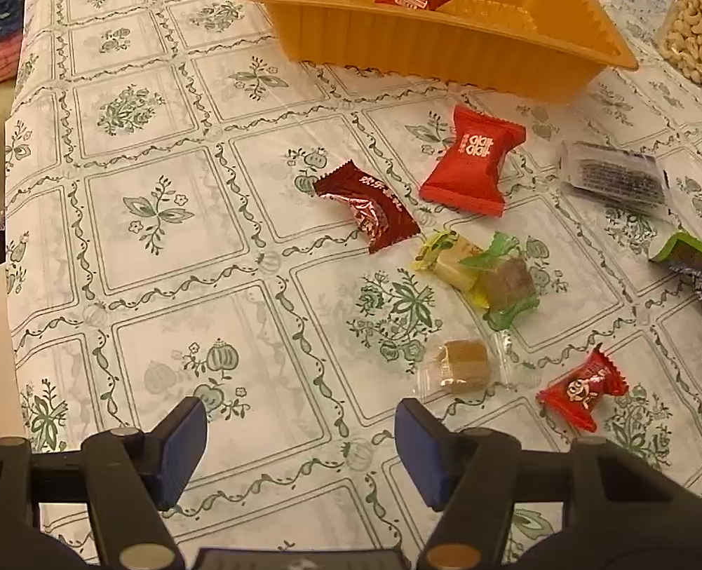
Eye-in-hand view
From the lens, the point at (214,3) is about 392 millimeters away.
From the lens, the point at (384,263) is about 259 millimeters away.
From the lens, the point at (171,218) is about 260 millimeters away.
